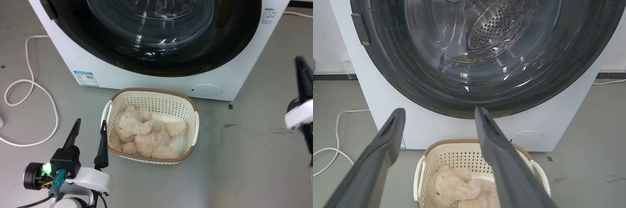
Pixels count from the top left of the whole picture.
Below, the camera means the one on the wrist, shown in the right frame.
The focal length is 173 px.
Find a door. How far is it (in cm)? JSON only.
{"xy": [396, 68], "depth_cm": 38.8}
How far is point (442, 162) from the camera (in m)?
0.54
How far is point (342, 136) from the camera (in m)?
0.74
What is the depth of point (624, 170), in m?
0.56
